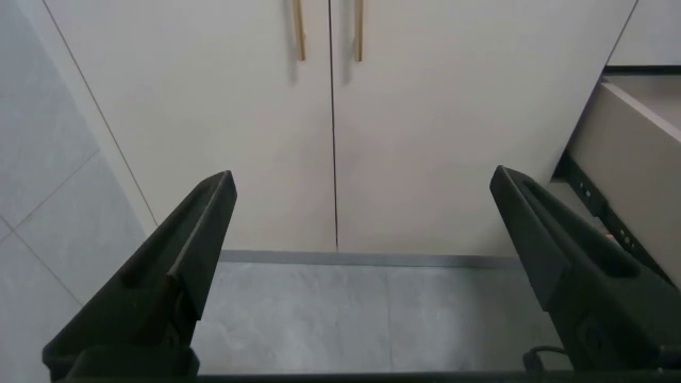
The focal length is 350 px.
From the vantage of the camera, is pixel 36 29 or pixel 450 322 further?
pixel 450 322

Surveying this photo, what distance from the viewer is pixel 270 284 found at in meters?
0.846

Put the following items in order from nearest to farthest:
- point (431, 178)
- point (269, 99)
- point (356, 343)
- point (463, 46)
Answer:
1. point (463, 46)
2. point (269, 99)
3. point (431, 178)
4. point (356, 343)

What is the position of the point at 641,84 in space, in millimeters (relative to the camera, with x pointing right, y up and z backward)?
(456, 170, -516)

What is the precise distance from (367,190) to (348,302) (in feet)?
0.966

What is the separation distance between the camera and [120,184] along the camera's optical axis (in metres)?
0.683

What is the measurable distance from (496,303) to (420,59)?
1.936 feet

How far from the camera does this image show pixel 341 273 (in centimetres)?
86.5

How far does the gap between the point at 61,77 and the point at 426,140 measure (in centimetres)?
60.1

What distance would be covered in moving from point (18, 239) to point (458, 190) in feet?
2.336

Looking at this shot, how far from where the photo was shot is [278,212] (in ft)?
2.353

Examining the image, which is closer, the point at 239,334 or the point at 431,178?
the point at 431,178

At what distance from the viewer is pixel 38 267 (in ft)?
1.724

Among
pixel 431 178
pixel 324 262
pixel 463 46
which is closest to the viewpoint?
pixel 463 46

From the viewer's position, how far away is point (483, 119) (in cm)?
56.0

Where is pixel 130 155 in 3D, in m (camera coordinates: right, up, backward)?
(-0.388, 0.076, -0.640)

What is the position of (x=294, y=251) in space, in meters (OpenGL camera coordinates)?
(-0.102, -0.125, -0.793)

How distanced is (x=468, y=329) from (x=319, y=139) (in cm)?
52.5

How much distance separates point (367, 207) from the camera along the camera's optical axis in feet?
2.297

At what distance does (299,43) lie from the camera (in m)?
0.471

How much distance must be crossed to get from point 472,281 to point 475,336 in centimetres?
14.1

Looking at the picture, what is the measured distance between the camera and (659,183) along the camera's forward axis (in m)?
0.417

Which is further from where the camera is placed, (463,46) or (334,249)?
(334,249)
